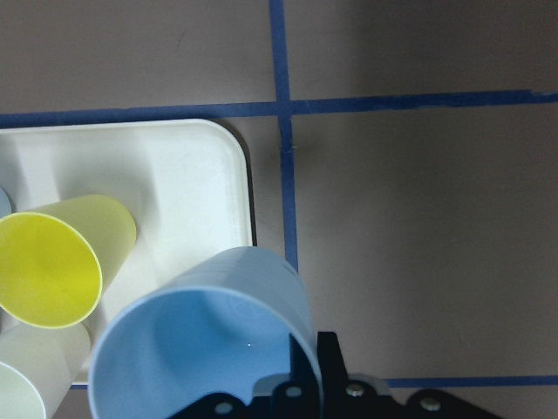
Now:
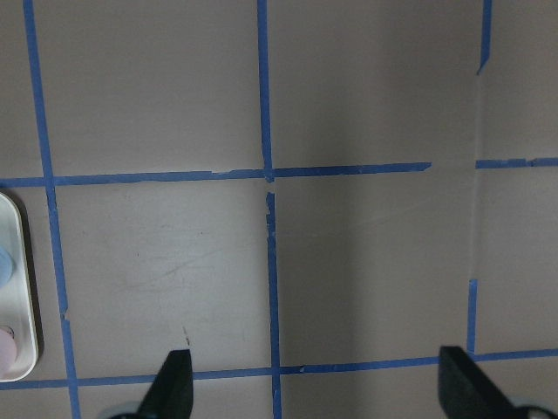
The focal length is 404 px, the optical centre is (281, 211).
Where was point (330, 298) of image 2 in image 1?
out of view
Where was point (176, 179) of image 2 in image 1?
[479, 102]
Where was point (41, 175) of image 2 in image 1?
[274, 97]
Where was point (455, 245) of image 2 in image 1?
out of view
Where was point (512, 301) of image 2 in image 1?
out of view
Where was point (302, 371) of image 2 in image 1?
out of view
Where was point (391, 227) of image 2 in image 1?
out of view
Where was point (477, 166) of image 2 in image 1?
out of view
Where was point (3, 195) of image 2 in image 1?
[222, 128]
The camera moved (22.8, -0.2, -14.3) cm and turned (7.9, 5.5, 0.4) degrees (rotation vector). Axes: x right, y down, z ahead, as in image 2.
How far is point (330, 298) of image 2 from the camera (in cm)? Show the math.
Same point in image 1: out of view, so can't triangulate
Estimated depth ≈ 47.9 cm
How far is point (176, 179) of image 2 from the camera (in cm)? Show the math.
Same point in image 1: (479, 102)
Lens distortion: small
Without the rotation = (479, 102) rotated by (-7.9, -5.5, -0.4) degrees = (428, 162)
Disparity in x = 428 − 176 = 252 px
Pixels from centre = 428 − 281 = 147 px
Depth = (focal length × move right − pixels from centre × move ahead) ÷ disparity = (404 × 22.8 − 147 × (-14.3)) ÷ 252 = (9211.2 − (-2102.1)) ÷ 252 = 11313.3 ÷ 252 = 44.9 cm
